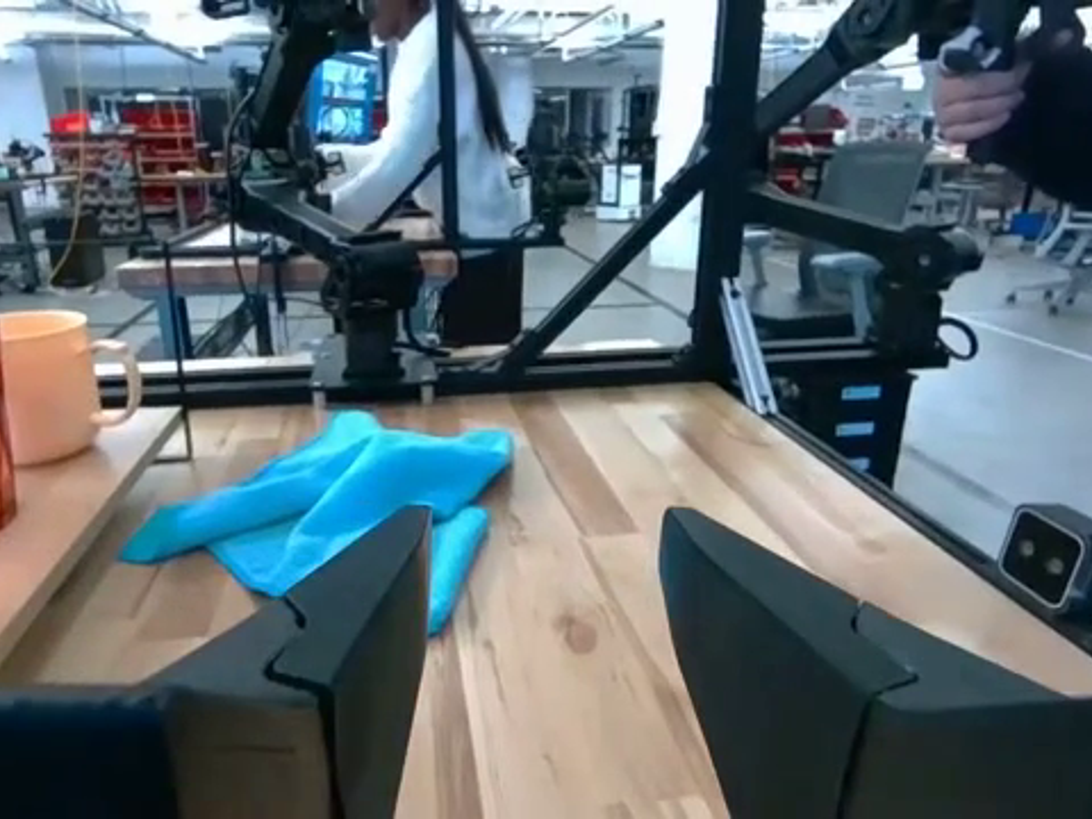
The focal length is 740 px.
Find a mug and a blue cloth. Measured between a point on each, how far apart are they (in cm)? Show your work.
Mug: pixel (55, 410), depth ≈ 49.6 cm
Blue cloth: pixel (276, 522), depth ≈ 50.7 cm
Gap across the image ≈ 16.6 cm
Depth gap = 50.7 - 49.6 = 1.1 cm
Straight-line distance = √(gap across the image² + depth gap²) = √(16.6² + 1.1²) = 16.6 cm
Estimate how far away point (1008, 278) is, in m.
4.779
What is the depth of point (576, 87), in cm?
450.1
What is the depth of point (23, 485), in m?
0.468
